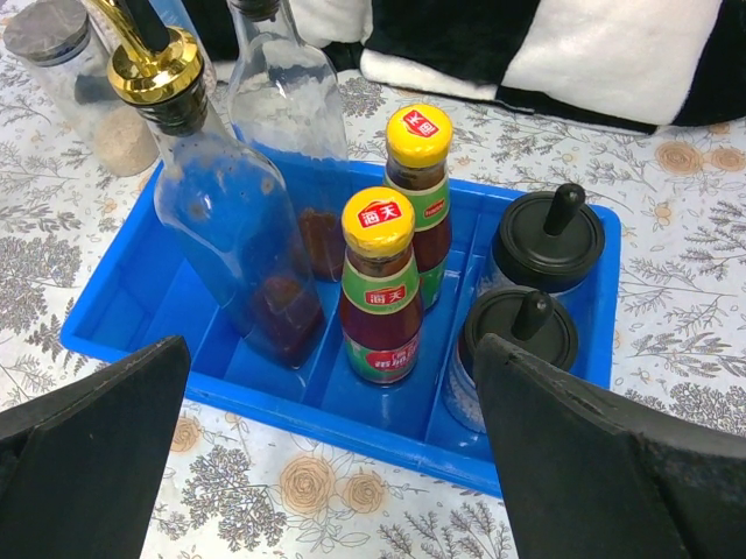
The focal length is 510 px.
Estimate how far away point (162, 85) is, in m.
0.18
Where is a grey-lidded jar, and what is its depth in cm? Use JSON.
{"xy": [49, 35], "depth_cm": 39.2}
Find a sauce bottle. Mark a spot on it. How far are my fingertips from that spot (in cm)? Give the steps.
Where the fingertips would meet: pixel (328, 347), depth: about 14.9 cm
Sauce bottle: pixel (382, 294), depth: about 25.7 cm
Ahead = object depth - fingertip depth = 25.7 - 14.9 = 10.8 cm
Right of the fingertips: about 2.7 cm
Down from the fingertips: about -1.4 cm
Distance = sqrt(ahead^2 + right^2 + down^2) = sqrt(10.8^2 + 2.7^2 + (-1.4)^2) = 11.2 cm
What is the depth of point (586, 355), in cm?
30.3
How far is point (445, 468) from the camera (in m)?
0.28
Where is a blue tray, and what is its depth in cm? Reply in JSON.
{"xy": [146, 302], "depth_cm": 41.5}
